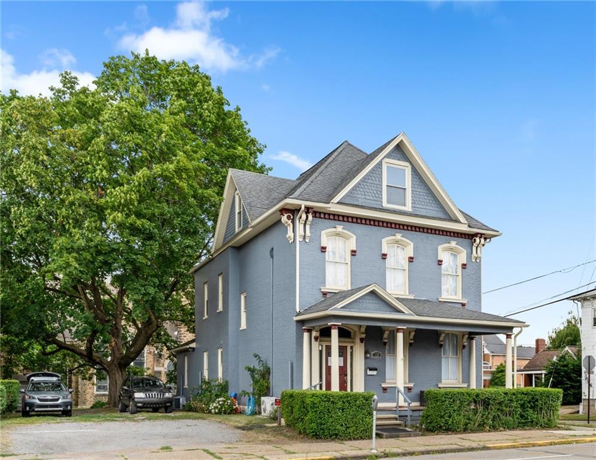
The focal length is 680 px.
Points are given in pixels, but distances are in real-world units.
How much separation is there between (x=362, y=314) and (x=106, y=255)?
42.9ft

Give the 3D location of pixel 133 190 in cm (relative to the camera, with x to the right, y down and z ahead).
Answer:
(-695, -168, 2877)

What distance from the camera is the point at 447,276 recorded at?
26094mm

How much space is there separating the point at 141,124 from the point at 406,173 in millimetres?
12302

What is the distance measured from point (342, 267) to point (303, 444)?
812 cm

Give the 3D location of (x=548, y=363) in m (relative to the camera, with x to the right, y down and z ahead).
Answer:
(17.50, 9.30, 47.66)

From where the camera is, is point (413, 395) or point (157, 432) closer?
point (157, 432)

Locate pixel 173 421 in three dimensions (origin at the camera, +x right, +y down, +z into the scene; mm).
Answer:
(-4148, 6406, 22781)

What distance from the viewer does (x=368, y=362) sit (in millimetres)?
23328

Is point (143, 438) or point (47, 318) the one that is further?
point (47, 318)

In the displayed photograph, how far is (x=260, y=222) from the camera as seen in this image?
24.9 metres

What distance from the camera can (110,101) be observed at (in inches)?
1275

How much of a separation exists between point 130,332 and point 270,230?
74.1 ft

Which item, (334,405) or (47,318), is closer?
(334,405)

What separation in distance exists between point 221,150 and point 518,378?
49.1 meters

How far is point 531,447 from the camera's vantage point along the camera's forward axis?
57.2 ft

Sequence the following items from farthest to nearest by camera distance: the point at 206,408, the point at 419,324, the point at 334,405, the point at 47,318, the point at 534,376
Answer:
the point at 534,376 → the point at 47,318 → the point at 206,408 → the point at 419,324 → the point at 334,405

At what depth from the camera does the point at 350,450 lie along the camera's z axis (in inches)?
625

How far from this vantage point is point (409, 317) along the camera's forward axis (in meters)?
21.5

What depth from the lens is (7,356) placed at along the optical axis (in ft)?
119

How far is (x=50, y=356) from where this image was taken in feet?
128

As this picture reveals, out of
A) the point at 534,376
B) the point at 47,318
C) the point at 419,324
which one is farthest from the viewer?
the point at 534,376

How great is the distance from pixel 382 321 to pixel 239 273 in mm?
8949
